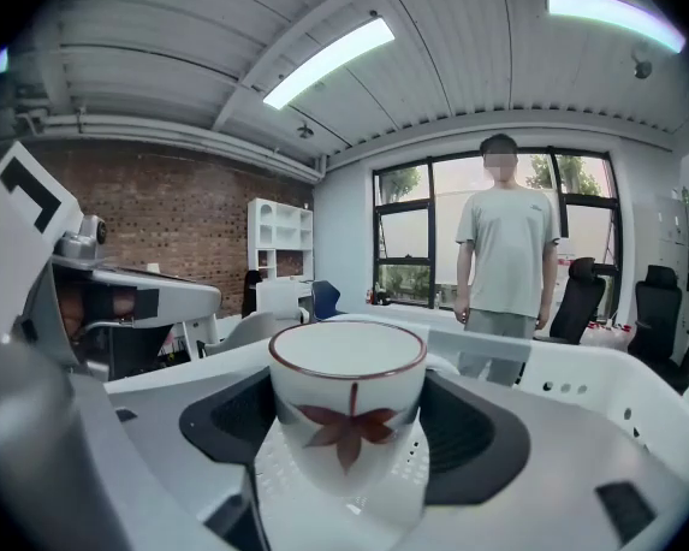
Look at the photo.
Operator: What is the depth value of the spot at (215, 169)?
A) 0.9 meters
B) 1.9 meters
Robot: B)
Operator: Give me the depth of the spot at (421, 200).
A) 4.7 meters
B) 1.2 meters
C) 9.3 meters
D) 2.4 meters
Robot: D)
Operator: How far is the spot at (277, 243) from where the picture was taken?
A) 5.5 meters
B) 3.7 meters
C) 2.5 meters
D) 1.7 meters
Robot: C)
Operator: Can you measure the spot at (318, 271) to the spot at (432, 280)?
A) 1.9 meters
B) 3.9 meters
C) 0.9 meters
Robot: A)
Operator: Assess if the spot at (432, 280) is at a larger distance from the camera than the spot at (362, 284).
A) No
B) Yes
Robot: A)
